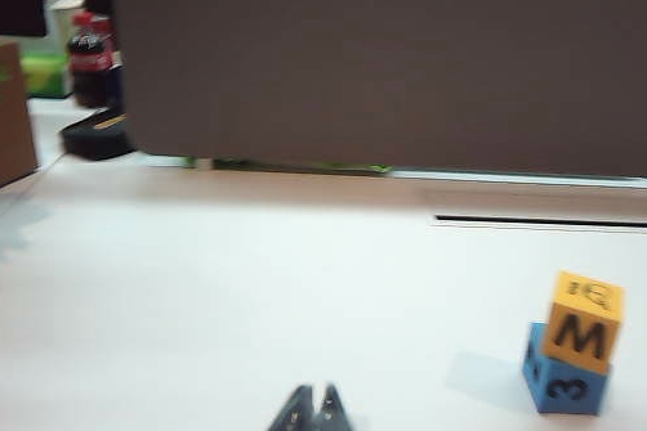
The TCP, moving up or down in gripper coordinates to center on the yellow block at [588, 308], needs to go 8 inches down.
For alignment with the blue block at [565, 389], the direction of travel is right.
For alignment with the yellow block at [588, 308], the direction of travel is right.
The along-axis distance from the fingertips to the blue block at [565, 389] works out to 10 inches.
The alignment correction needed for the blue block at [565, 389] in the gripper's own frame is 6 inches right and 11 inches down.
